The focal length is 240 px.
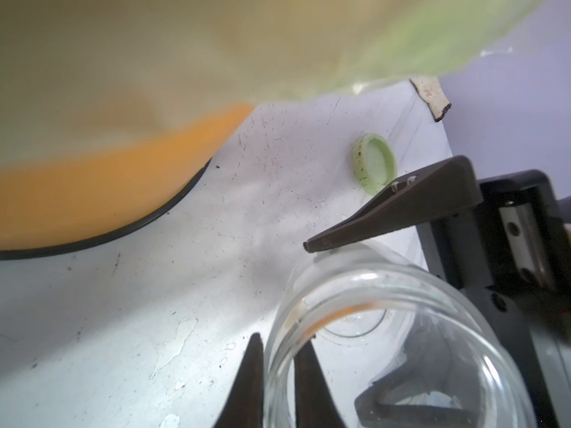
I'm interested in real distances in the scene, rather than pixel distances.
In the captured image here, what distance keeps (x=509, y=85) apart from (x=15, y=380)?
28.92 inches

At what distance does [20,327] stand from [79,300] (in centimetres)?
2.5

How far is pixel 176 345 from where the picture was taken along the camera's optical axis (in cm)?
16.5

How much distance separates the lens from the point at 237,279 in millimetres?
197

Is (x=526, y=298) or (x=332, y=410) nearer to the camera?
(x=332, y=410)

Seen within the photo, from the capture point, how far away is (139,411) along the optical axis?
148mm

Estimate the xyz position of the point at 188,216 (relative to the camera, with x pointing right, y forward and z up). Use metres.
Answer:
(-0.074, 0.182, -0.002)

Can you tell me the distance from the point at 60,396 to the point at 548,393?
0.235 metres

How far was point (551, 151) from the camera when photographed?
454 millimetres

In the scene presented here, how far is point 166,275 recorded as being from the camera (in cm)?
16.7

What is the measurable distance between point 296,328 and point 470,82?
2.088 ft

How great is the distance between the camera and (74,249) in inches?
5.54

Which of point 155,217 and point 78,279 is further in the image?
point 155,217

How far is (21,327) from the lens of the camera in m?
0.125

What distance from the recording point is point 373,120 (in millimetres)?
358

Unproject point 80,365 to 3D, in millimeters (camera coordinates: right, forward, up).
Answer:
(-116, 136, -80)

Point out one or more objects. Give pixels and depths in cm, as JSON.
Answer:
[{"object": "pale green lid", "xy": [374, 162], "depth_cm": 32.6}]

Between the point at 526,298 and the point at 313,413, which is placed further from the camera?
the point at 526,298
